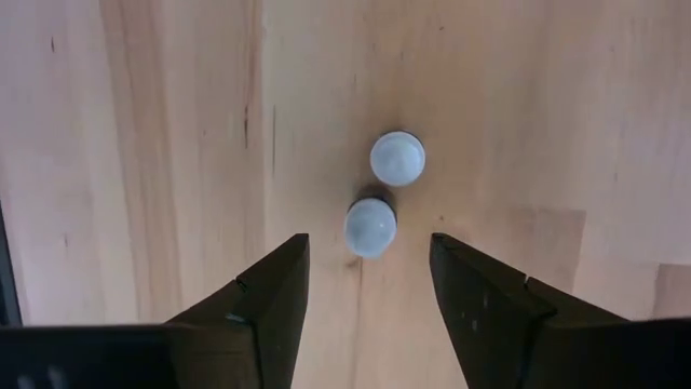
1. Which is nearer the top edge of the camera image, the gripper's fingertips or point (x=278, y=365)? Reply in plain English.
The gripper's fingertips are nearer the top of the camera image than point (x=278, y=365).
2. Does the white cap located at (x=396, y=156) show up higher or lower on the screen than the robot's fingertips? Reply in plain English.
In the camera image, the white cap located at (x=396, y=156) appears higher than the robot's fingertips.
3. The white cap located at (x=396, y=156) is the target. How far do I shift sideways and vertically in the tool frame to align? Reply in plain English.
In the end effector's frame, pointing the fingers straight at the white cap located at (x=396, y=156) calls for a shift of 0.5cm right and 2.9cm up.
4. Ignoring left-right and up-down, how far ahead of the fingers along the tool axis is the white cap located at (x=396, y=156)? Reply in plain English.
Only counting the approach direction, the white cap located at (x=396, y=156) is forward of the fingertip plane by 0.8cm.
